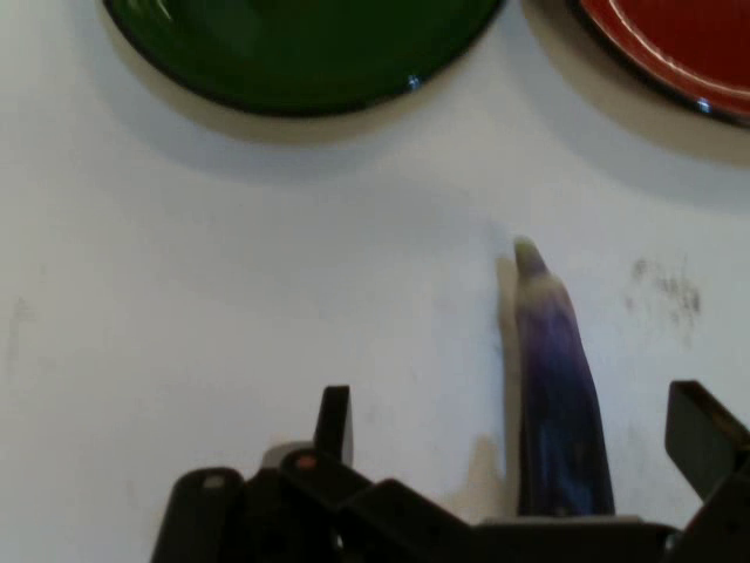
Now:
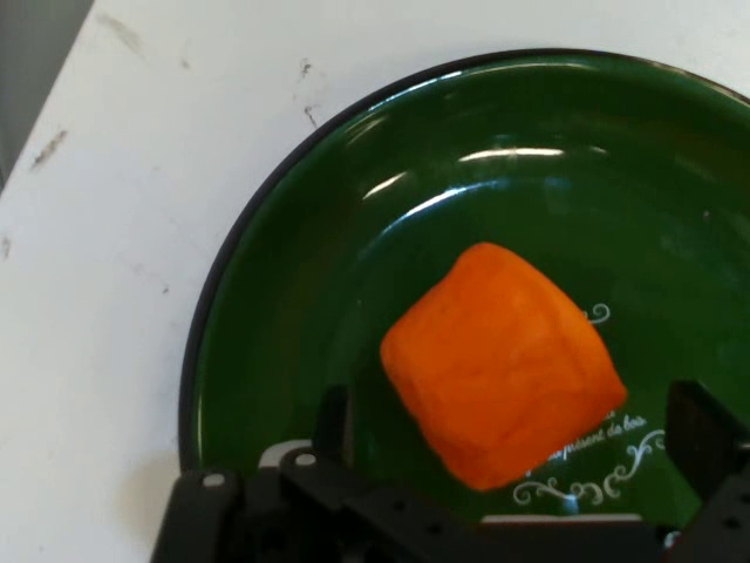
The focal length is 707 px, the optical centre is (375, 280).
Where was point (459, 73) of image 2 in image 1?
out of view
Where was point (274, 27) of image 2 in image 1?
out of view
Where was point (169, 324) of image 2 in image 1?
out of view
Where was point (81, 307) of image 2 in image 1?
out of view
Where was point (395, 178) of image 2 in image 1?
out of view
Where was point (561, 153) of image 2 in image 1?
out of view
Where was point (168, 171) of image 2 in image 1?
out of view
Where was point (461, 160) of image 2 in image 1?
out of view
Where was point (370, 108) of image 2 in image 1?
out of view
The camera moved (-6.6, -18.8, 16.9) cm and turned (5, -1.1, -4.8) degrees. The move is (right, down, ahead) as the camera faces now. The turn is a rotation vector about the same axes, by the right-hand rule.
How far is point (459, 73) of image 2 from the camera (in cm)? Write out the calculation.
Same point in image 1: out of view, so can't triangulate
Estimated depth ≈ 23.1 cm
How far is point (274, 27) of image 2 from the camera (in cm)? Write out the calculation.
Same point in image 1: out of view, so can't triangulate
Estimated depth ≈ 27.8 cm
